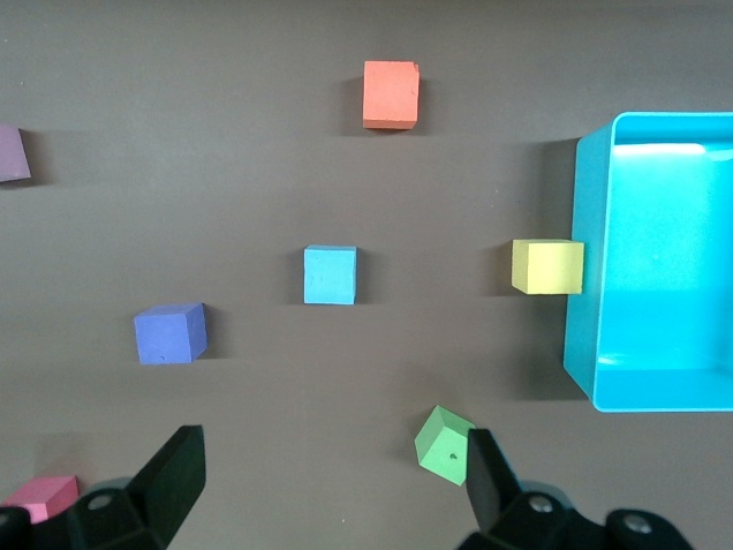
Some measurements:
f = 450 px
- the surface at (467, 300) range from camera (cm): 57.6
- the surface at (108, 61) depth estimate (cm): 53.3
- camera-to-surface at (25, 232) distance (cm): 56.4
